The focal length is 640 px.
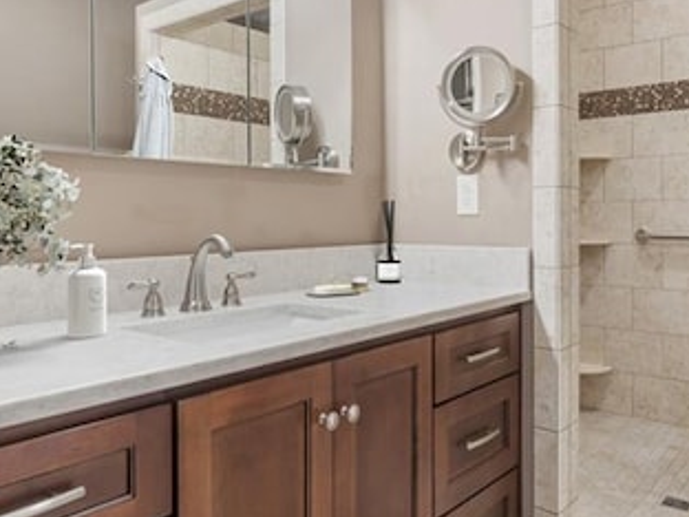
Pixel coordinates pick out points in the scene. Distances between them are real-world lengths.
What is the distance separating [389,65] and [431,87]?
0.23m

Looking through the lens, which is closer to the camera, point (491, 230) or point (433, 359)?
point (433, 359)

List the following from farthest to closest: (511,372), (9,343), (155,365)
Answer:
1. (511,372)
2. (9,343)
3. (155,365)

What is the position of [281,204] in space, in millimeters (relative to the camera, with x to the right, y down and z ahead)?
(-188, -177, 2073)

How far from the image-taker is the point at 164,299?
175 cm

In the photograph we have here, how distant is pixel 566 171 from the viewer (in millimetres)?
1867

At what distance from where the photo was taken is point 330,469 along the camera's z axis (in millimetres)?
1324

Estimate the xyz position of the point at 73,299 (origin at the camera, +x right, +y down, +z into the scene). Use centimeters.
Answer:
(-52, 7, 135)

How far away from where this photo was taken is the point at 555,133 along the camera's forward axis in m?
1.83

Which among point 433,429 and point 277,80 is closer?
point 433,429

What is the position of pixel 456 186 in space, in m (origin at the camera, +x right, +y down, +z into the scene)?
(0.38, -0.24, 2.12)

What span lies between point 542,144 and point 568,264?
370 millimetres

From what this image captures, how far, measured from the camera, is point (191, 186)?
1835mm

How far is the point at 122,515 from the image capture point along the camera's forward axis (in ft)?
3.34

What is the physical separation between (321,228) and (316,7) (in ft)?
2.41

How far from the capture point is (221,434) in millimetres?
1133

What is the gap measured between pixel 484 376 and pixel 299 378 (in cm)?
70

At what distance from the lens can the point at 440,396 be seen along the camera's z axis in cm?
160

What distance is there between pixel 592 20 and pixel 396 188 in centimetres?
195

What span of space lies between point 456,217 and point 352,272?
412 millimetres

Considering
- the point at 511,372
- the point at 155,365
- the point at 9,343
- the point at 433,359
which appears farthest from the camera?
the point at 511,372

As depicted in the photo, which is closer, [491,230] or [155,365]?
[155,365]

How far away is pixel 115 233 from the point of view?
1.68m
